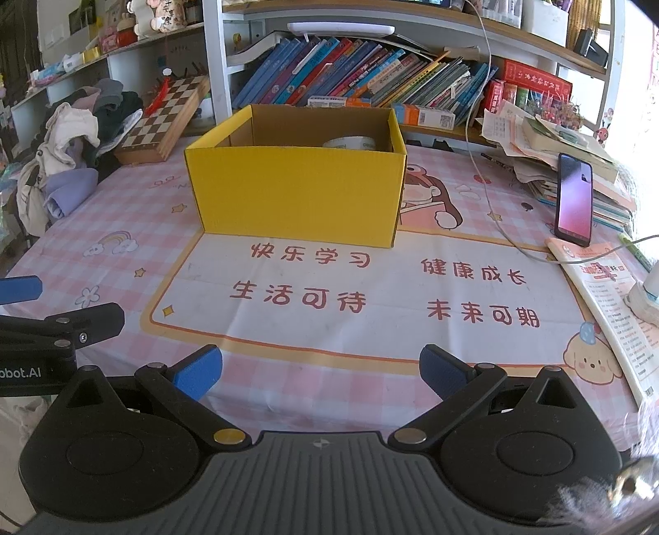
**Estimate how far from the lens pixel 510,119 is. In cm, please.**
51.6 cm

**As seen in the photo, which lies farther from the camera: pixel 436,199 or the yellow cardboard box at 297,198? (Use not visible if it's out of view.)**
pixel 436,199

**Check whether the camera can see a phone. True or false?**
true

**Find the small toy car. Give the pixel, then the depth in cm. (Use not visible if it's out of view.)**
not visible

